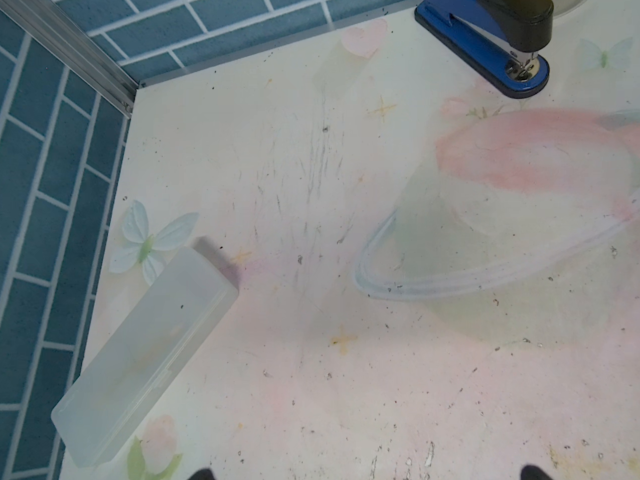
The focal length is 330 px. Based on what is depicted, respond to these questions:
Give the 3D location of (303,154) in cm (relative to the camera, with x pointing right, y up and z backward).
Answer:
(-1.4, 7.9, -36.1)

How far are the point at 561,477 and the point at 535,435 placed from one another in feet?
0.087

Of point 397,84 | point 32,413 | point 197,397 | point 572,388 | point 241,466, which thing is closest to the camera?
point 572,388

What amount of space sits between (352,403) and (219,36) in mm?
452

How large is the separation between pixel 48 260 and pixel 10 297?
0.052 meters

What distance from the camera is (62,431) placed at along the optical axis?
0.316 metres

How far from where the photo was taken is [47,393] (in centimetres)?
39.5

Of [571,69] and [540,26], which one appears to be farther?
[571,69]

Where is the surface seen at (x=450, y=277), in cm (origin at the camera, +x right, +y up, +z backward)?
(10.6, -2.9, -25.8)

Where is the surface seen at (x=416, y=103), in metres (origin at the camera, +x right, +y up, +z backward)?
(0.095, 0.122, -0.332)

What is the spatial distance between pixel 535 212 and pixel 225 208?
29.6 centimetres

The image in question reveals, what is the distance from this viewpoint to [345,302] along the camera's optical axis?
284 millimetres

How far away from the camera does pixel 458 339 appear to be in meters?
0.238

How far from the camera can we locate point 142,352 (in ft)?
1.036

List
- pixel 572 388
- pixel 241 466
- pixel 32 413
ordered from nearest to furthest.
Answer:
1. pixel 572 388
2. pixel 241 466
3. pixel 32 413

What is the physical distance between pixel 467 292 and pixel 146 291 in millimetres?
320

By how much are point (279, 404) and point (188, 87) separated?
1.249 feet

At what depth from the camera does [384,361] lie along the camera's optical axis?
0.832 feet

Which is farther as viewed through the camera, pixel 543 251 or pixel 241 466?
pixel 241 466

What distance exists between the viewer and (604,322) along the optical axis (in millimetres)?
205

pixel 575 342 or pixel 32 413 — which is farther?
pixel 32 413

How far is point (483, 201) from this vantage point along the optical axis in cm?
27.0

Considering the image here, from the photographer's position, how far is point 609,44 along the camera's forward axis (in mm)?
279
